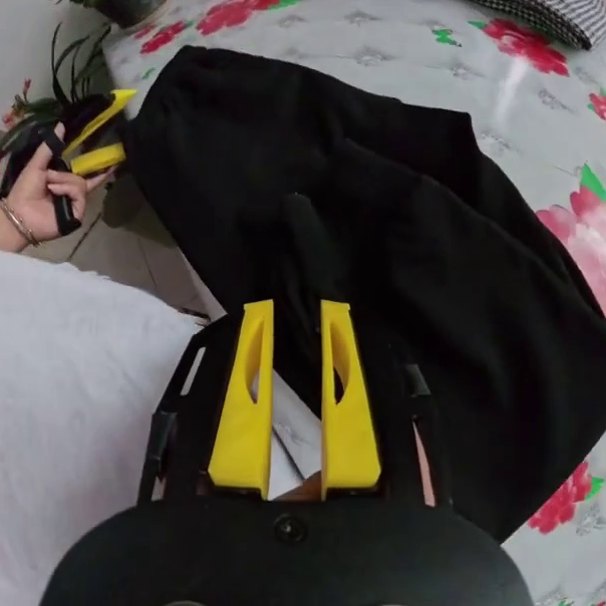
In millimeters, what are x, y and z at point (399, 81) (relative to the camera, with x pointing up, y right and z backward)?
(287, 131, -291)

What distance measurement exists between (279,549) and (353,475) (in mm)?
26

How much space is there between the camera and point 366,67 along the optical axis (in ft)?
1.004

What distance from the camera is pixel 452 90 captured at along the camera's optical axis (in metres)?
0.268

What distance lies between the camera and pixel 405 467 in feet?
0.197

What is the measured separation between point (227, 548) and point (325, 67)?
1.540ft

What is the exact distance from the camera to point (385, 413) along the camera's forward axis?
73 millimetres

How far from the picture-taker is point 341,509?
4.6cm

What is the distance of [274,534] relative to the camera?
42 millimetres

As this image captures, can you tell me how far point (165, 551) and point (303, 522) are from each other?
28 millimetres

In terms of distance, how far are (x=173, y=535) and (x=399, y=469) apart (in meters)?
0.053

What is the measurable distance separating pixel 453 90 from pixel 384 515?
420 millimetres

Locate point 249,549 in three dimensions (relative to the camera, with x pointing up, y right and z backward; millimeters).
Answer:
(-45, -9, -39)

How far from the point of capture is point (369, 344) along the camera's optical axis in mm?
96

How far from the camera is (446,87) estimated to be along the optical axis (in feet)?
0.889

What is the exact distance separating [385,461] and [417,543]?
2.3 centimetres

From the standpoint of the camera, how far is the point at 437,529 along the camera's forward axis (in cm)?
4.2

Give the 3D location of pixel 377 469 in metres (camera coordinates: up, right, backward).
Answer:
(-0.040, 0.019, -0.060)
